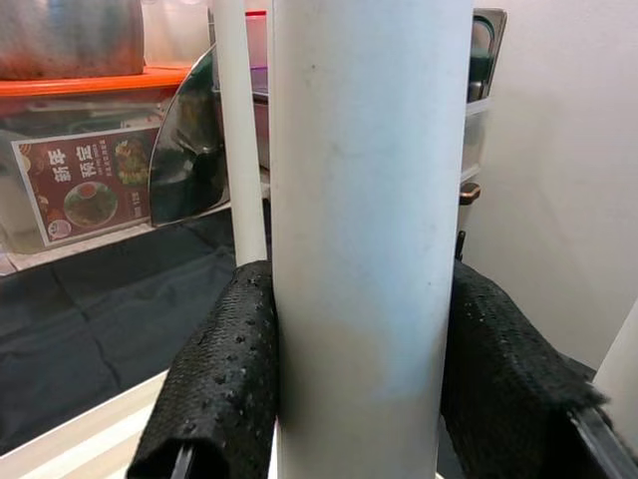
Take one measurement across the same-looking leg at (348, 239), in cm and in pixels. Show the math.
Real span ≈ 3.3 cm
Endpoints: (272, 239), (455, 239)
Span in the image = 455 - 272 = 183 px
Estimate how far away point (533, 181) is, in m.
0.817
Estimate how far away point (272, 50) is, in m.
0.069
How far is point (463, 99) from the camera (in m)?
0.069
